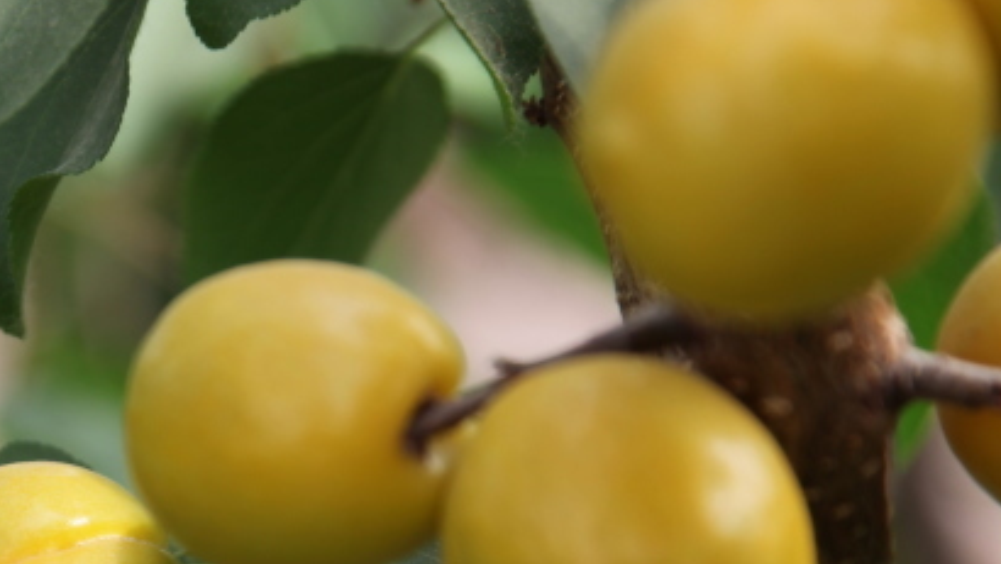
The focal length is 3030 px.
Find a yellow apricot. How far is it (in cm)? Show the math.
Pixel: (787, 118)
Opposite edges: (611, 218), (972, 13)
Apparent span = sqrt((972 - 611)^2 + (218 - 13)^2) = 415 px
True span ≈ 3.6 cm
Depth = focal length * true span / apparent span = 3030 * 3.6 / 415 = 26.3 cm
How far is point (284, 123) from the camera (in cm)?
46.1
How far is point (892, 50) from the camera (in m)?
0.261
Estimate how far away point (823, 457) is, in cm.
30.7
